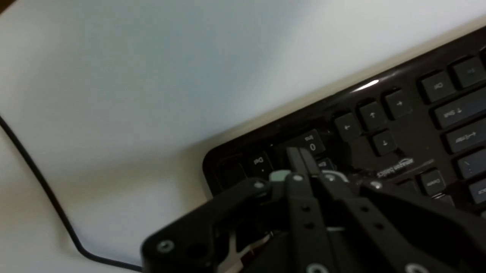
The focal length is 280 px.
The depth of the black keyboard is 19.1 centimetres.
